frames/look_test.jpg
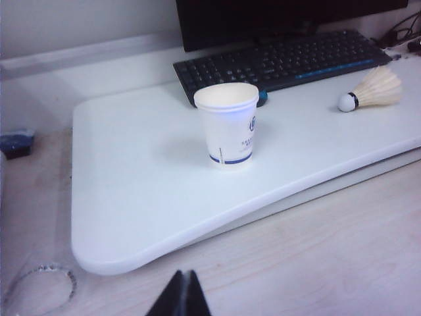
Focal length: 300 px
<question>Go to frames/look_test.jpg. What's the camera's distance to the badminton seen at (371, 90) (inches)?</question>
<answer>18.0 inches</answer>
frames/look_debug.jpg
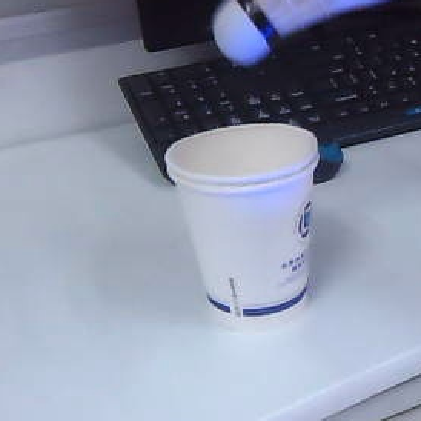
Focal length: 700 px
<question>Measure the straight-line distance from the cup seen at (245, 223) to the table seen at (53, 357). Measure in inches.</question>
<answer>5.0 inches</answer>
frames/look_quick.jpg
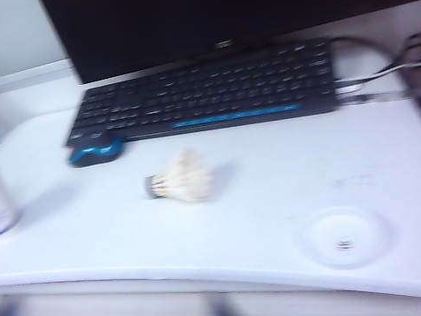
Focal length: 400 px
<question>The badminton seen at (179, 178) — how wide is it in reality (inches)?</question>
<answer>2.6 inches</answer>
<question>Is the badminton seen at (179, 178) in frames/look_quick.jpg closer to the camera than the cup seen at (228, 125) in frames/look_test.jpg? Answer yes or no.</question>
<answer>no</answer>
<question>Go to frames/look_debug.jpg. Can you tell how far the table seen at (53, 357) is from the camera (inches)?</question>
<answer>14.3 inches</answer>
